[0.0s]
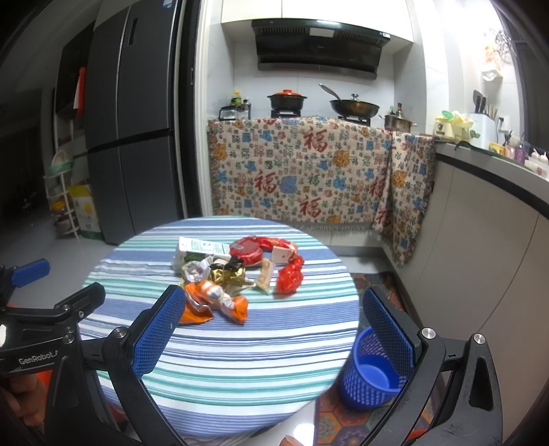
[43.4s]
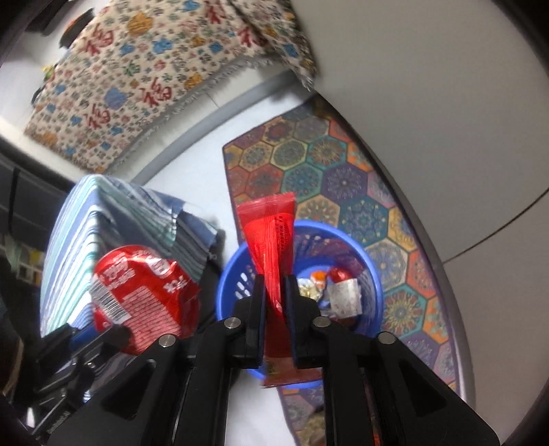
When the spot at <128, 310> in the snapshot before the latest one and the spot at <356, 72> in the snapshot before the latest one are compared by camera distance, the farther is the spot at <356, 72> in the snapshot before the latest one.
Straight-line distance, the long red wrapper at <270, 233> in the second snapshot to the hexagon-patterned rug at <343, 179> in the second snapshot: 518 mm.
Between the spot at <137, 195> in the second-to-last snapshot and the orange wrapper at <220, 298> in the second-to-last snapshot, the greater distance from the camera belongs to the spot at <137, 195> in the second-to-last snapshot.
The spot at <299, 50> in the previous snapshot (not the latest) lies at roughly 1058 mm from the camera.
